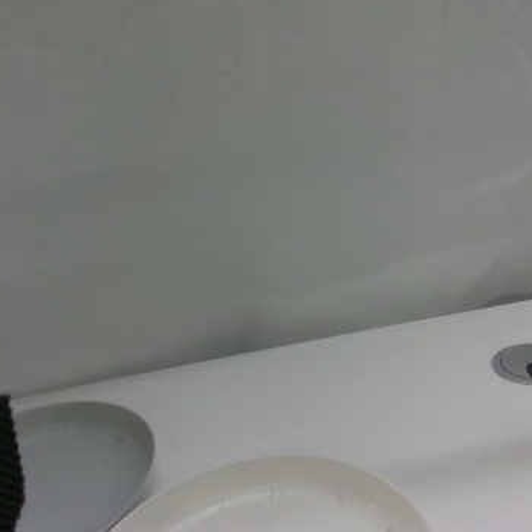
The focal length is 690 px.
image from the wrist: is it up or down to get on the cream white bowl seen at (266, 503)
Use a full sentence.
Pointing the TCP at the cream white bowl seen at (266, 503) means moving it in the image down.

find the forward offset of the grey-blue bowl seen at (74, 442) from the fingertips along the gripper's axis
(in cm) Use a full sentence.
Measured along the approach axis, the fingertips are short of the grey-blue bowl seen at (74, 442) by 33.3 centimetres.

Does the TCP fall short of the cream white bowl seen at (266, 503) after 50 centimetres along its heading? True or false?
False.

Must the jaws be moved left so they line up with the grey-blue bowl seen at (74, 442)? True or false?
True.

